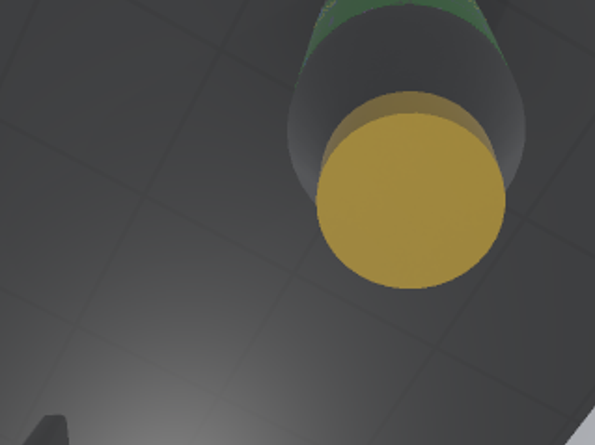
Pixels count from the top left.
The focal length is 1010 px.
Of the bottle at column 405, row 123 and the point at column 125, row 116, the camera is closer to the bottle at column 405, row 123.
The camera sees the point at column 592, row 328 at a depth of 11.8 inches.
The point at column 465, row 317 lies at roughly 11.9 inches from the camera.
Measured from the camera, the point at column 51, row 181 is 11.7 inches away.
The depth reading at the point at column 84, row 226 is 11.8 inches.
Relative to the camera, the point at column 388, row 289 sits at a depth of 11.8 inches.
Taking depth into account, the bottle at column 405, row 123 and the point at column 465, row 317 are 6.2 inches apart.
